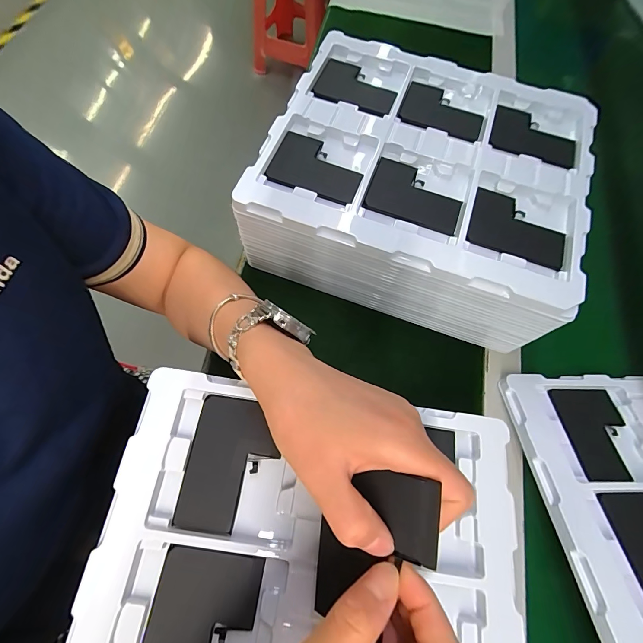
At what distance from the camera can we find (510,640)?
0.213 meters

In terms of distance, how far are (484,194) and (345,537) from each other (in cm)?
32.6

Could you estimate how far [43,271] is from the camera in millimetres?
218

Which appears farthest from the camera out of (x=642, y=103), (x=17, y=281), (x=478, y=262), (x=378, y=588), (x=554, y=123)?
(x=642, y=103)

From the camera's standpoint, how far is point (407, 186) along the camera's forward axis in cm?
33.4

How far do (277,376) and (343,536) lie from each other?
8.7cm

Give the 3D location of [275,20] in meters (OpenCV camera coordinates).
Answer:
(-0.226, -1.465, 1.656)

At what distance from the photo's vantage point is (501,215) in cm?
32.5

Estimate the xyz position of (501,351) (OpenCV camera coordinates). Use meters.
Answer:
(0.201, 0.034, 0.381)

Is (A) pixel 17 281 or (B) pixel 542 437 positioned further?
(B) pixel 542 437

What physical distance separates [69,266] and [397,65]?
0.412 m

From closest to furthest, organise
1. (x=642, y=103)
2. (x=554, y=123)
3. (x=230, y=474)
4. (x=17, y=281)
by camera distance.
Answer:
(x=17, y=281), (x=230, y=474), (x=554, y=123), (x=642, y=103)

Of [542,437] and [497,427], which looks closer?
[497,427]

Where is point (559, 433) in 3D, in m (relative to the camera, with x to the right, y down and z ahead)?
(0.232, 0.109, 0.330)

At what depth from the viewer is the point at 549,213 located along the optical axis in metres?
0.331

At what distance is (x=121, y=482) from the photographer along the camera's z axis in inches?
9.22

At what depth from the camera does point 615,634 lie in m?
0.233

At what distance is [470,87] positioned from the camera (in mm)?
402

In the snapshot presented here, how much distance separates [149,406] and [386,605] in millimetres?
199

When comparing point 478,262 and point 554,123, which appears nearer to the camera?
point 478,262

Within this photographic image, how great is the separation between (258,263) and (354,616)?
0.331 meters

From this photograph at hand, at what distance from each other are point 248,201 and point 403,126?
190mm

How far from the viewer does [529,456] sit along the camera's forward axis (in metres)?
0.314
